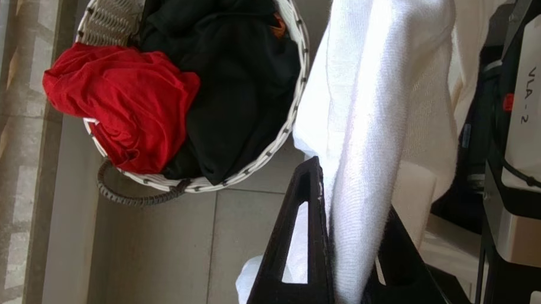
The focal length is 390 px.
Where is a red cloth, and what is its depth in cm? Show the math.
Pixel: (125, 104)
Opposite edges: (73, 45), (181, 143)
Size in the image = sqrt((181 - 73)**2 + (143 - 45)**2) = 146 px
Physical size ~ 22.6 cm
Depth = focal length * physical size / size in the image = 390 * 22.6 / 146 = 60.4 cm
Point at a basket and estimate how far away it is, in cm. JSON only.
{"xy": [114, 9], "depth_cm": 63.7}
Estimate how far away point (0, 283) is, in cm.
67.5
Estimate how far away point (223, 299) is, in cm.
93.1
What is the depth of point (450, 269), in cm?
67.0
